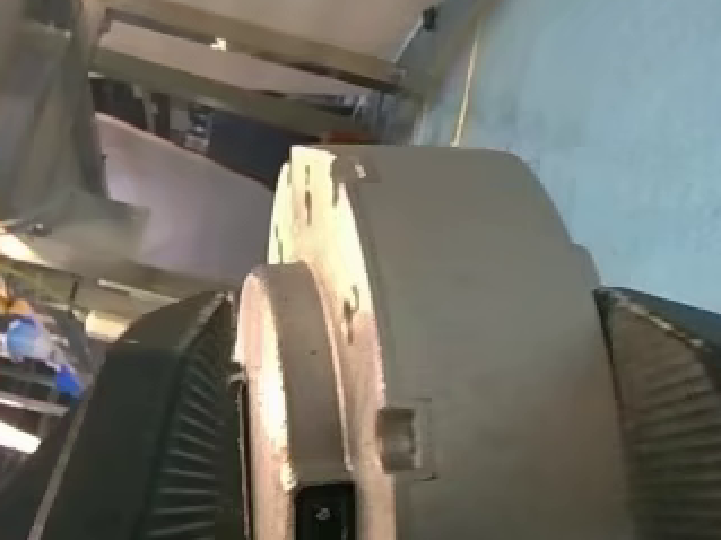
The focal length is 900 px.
Estimate the camera's range to the housing at (437, 425). In cm, please.
Answer:
8.5 cm
Which is nearest the camera out of the point at (23, 509) and the point at (71, 288)?
Answer:
the point at (23, 509)
whether the point at (236, 46) is farther from the viewer than the point at (710, 473)
Answer:
yes
What is the depth separation between the point at (340, 403) and the point at (663, 93), the farther of the two, in cm?
Answer:
38.1 cm
how far between the housing at (437, 425) and the point at (23, 509)
In cm, please.
Answer:
3.8 cm
Has the point at (487, 419) got more than 6 cm of space between it and the camera?
Answer:
yes
Taking depth into account, what's the distance between the point at (340, 403) and the point at (663, 93), in cm?
Answer:
42.8 cm
